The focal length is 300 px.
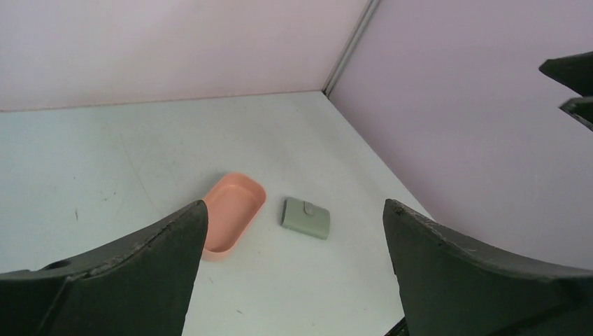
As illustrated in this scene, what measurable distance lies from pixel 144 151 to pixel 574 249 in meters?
0.987

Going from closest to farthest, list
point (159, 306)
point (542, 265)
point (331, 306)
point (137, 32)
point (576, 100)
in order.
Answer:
point (542, 265) < point (159, 306) < point (576, 100) < point (331, 306) < point (137, 32)

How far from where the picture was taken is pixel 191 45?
2.274 feet

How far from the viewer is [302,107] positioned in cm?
96.6

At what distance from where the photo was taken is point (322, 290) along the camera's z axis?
22.83 inches

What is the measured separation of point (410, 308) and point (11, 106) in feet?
2.545

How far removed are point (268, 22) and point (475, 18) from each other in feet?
1.677

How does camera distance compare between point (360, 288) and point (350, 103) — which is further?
point (350, 103)

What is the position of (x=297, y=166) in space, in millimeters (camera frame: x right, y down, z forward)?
(-1, -6, 778)

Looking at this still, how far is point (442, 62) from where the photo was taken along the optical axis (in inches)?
31.93

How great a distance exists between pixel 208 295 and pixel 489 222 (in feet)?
2.436

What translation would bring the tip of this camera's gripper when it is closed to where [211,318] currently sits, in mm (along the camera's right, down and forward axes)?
(-136, 220, 325)

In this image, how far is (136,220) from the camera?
53.1 centimetres

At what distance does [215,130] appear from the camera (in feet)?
2.467

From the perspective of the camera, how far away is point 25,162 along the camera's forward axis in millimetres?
522

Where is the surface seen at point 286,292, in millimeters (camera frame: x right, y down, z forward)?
(-21, 227, 549)

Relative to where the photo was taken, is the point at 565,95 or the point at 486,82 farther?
the point at 486,82

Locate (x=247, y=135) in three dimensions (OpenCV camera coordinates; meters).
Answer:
(-0.131, -0.088, 0.784)

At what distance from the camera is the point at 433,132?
2.863ft

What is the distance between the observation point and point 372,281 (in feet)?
2.085

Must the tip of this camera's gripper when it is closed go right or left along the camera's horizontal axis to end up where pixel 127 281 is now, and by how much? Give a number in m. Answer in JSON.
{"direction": "left", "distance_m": 0.044}

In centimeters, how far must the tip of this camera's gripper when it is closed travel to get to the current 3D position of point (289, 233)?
50.1

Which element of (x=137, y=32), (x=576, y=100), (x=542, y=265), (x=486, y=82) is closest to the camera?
(x=542, y=265)

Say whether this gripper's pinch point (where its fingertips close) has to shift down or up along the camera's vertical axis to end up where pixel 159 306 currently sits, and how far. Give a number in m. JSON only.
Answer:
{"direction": "down", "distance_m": 0.027}

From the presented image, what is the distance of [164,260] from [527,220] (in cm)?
89.6

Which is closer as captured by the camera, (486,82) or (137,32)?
(137,32)
